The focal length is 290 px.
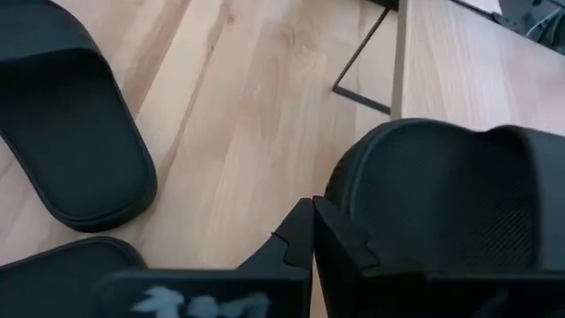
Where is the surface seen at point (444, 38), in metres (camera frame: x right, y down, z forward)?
(0.129, -0.097, 0.226)

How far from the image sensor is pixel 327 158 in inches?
12.97

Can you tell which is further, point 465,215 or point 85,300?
point 85,300

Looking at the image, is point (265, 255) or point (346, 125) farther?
point (346, 125)

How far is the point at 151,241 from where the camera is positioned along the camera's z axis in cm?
24.3

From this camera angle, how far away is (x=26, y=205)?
0.749 feet

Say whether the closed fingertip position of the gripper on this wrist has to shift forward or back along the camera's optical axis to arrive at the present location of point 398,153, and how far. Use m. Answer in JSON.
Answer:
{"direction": "forward", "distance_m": 0.034}

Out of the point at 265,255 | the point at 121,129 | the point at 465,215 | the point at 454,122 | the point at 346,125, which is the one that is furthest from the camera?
the point at 346,125

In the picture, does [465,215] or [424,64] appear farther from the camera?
[424,64]

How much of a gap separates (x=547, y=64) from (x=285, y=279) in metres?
0.345

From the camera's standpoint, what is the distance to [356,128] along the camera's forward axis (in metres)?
0.360

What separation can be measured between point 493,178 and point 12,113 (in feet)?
1.116

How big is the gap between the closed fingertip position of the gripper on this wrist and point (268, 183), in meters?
0.189

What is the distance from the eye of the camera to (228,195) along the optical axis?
279mm

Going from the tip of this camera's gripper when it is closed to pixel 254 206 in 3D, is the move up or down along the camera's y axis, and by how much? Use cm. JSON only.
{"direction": "down", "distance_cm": 2.7}

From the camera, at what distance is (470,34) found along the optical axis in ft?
0.787

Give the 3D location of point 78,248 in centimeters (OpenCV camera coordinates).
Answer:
(-14.7, 6.3, 20.1)

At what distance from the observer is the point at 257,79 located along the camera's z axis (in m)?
0.352

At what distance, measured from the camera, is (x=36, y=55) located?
0.748ft

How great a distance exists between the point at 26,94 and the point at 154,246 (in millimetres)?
165

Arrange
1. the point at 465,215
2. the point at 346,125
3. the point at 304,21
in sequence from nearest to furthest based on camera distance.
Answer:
the point at 465,215
the point at 346,125
the point at 304,21

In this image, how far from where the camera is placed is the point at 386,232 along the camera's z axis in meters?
0.123

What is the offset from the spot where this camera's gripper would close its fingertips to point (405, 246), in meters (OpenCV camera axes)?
(0.043, 0.019, 0.014)

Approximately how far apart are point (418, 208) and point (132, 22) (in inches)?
14.46

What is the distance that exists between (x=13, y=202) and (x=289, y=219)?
0.263 metres

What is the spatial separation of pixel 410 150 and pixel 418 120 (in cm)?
2.0

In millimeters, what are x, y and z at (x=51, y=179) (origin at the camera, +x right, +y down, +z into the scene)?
(-179, 15, 217)
